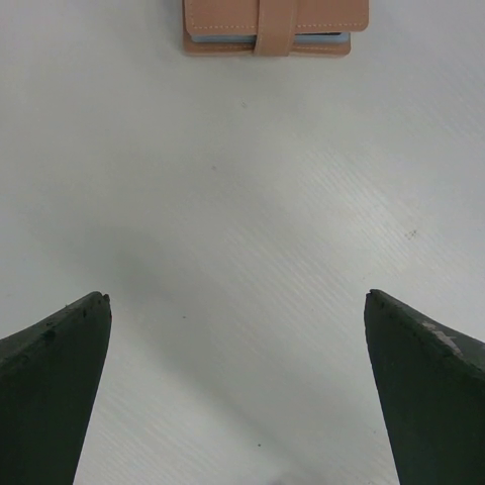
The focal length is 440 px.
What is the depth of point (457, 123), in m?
0.288
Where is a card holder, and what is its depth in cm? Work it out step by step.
Pixel: (274, 22)
Opposite edges: (184, 28), (365, 28)
Span in pixels = 365 - 184 = 181 px
Actual span ≈ 10.4 cm
Distance from the camera = focal length × actual span / span in pixels = 440 × 10.4 / 181 = 25.3 cm
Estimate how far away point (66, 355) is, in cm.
11.0
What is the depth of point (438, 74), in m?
0.284
